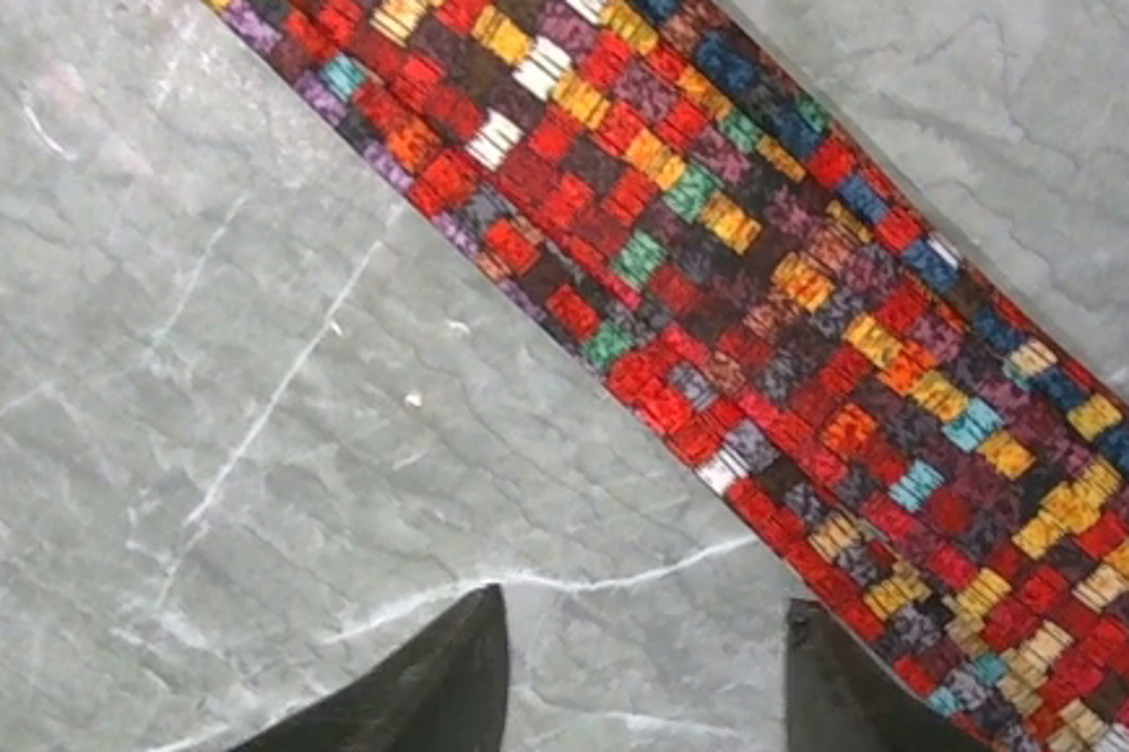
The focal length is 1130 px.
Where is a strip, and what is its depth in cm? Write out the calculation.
Pixel: (651, 188)
Opposite edges: (677, 455), (912, 209)
Size in the image = sqrt((912 - 677)**2 + (455 - 209)**2) = 340 px
True size ~ 5.6 cm
Depth = focal length * true size / size in the image = 1130 * 5.6 / 340 = 18.6 cm
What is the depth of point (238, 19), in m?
0.177
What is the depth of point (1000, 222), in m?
0.178
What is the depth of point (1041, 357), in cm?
18.2
